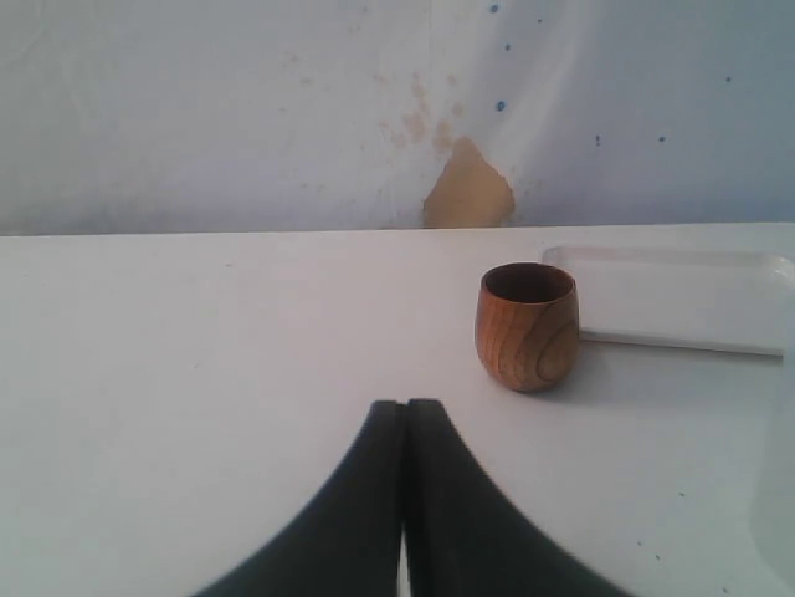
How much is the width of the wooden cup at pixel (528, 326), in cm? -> About 6.9 cm
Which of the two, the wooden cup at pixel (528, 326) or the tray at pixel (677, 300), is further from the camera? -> The tray
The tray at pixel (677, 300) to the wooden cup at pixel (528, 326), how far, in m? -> About 0.207 m
